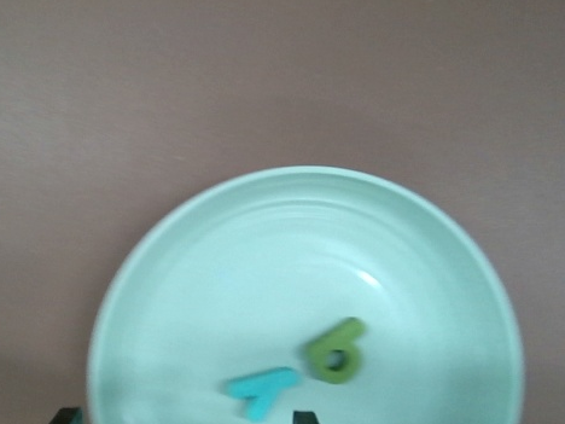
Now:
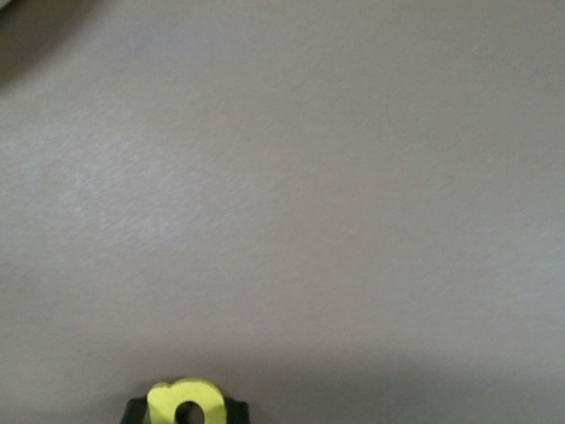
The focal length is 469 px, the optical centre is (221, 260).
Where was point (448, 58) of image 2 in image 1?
out of view
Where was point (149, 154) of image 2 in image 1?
out of view
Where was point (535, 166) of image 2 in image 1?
[14, 31]
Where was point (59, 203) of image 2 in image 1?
out of view
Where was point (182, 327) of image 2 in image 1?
out of view
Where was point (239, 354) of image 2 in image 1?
out of view
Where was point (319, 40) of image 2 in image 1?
out of view
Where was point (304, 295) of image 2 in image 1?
out of view
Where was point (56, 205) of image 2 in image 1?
out of view
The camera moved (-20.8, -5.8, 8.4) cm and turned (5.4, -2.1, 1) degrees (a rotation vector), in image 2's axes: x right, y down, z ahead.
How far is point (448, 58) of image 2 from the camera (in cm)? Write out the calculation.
Same point in image 1: out of view, so can't triangulate
Depth ≈ 16.6 cm
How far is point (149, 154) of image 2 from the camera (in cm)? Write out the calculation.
Same point in image 1: out of view, so can't triangulate
Depth ≈ 16.8 cm
